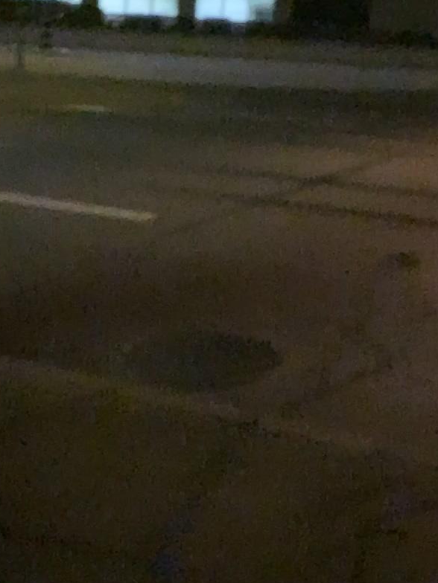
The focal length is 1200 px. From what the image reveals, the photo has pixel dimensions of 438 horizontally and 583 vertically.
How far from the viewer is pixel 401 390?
15.9ft

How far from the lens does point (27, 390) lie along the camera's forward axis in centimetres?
442

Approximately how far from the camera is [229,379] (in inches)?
187

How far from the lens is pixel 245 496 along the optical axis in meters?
3.54

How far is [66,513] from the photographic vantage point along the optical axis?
3321 mm
